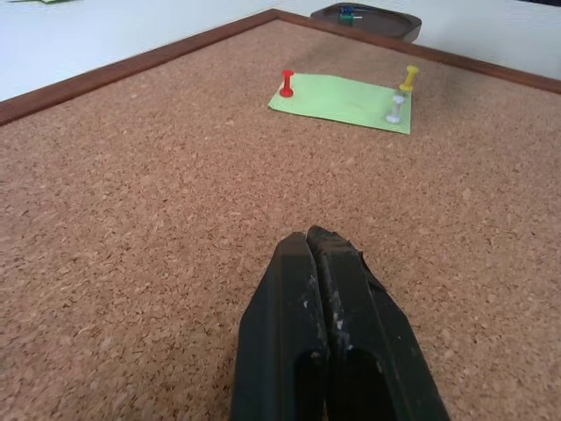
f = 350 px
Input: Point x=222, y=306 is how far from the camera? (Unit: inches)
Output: ~4.0 inches
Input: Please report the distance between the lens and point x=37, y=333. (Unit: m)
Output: ~0.092 metres
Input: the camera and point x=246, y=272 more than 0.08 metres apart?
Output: Yes
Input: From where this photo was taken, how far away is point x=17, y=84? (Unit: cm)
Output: ~20.0 centimetres
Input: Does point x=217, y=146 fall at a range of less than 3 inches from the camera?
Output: No
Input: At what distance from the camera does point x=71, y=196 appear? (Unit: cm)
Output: ~12.8 centimetres
